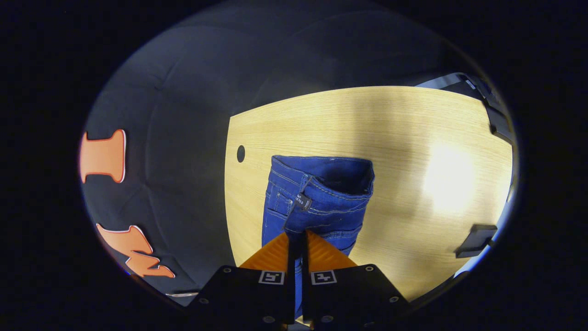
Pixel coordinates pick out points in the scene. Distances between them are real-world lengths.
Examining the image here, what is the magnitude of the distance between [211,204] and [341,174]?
0.517 metres

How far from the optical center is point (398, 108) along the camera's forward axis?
145mm

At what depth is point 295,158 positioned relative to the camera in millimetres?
273

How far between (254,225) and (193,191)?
0.265m

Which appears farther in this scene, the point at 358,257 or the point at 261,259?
the point at 358,257

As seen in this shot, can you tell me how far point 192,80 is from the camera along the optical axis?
1.037 feet

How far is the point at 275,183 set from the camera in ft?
1.006

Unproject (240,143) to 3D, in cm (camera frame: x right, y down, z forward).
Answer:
(-17.9, -9.6, 44.7)

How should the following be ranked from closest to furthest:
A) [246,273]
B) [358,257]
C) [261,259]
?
[246,273] → [261,259] → [358,257]

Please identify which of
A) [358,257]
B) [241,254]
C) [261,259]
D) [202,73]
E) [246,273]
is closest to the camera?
[246,273]

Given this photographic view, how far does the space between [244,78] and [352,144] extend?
48.9cm

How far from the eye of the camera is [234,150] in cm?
47.4

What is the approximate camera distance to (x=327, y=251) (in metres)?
0.095

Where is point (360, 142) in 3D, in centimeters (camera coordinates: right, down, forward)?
(9.3, -4.4, 19.2)

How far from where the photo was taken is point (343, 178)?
0.684 feet

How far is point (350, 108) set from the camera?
0.648 ft

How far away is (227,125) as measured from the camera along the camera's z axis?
1.684ft

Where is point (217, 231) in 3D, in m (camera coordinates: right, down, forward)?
(-0.341, 0.305, 0.529)

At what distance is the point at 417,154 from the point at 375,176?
2.69 inches

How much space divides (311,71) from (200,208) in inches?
29.46

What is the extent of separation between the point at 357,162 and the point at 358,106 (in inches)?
3.85

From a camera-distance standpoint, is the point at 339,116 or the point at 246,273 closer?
the point at 246,273

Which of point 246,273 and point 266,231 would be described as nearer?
point 246,273
